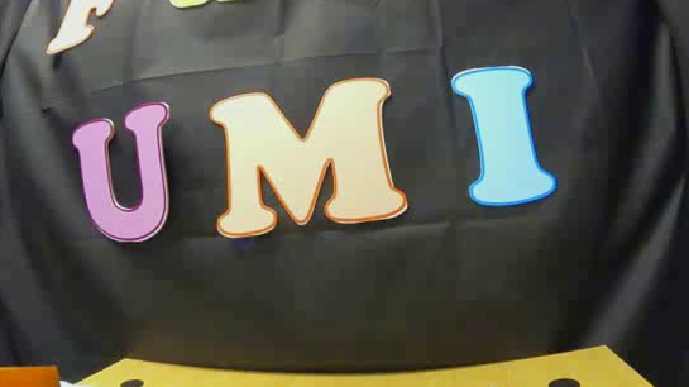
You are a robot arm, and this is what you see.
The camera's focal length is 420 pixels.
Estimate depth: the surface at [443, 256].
75.7 cm

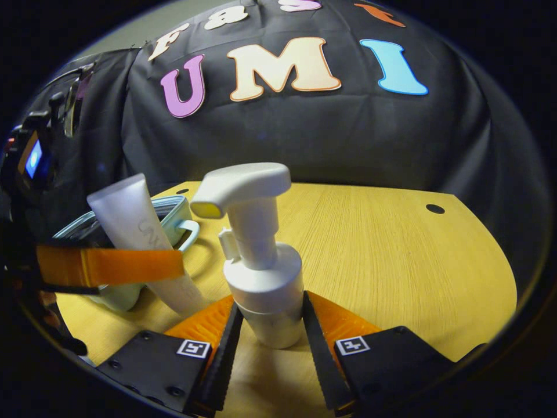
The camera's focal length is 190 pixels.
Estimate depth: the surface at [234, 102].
56.8 cm

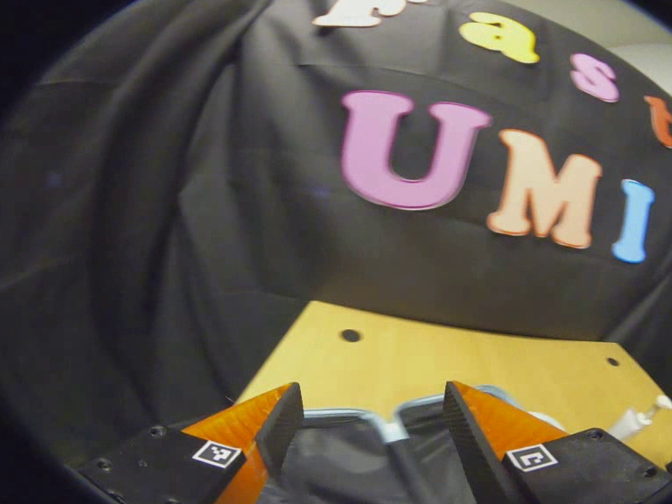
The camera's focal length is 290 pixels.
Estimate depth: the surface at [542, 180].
52.2 cm

